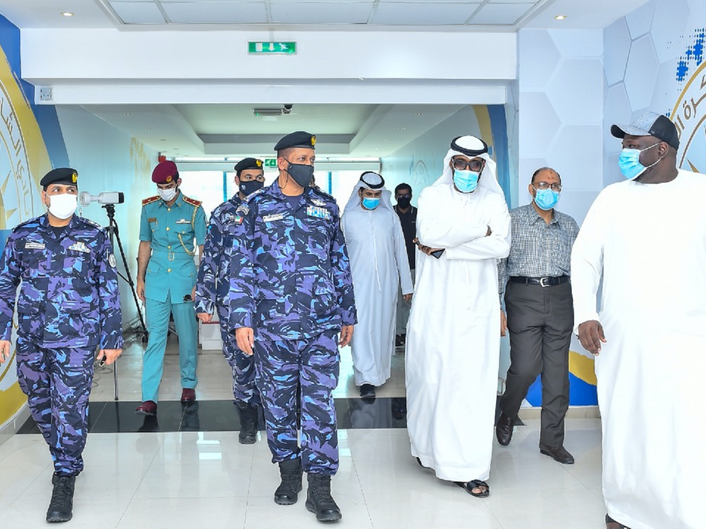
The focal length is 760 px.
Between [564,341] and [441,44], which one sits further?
[441,44]

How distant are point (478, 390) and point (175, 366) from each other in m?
4.45

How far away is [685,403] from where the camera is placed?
9.45ft

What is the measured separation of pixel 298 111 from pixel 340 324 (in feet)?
25.0

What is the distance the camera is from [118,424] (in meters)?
5.21

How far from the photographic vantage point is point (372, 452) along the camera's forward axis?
4.52m

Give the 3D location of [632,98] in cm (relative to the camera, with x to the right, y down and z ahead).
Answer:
(181, -108, 489)

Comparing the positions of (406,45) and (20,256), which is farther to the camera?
(406,45)

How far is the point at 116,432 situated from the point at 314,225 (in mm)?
2449

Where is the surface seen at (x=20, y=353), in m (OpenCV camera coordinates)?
(-1.55, 0.42, 3.57)

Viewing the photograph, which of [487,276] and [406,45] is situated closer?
[487,276]

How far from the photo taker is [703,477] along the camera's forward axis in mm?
2830

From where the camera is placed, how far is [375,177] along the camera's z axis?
5.85 m

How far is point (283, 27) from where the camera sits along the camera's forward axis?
533 cm

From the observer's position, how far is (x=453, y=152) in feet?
12.4

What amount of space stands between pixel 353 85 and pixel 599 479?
10.9 ft

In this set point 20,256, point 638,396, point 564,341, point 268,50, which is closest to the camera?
point 638,396

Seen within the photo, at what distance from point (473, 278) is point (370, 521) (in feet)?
4.14

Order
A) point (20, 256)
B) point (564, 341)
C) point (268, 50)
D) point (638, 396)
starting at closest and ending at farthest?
point (638, 396) < point (20, 256) < point (564, 341) < point (268, 50)

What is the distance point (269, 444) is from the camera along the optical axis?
3.60 metres

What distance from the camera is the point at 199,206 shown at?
18.4 ft

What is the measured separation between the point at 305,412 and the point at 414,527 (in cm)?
70

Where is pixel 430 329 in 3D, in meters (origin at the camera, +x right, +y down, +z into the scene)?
(0.40, 0.33, 3.85)
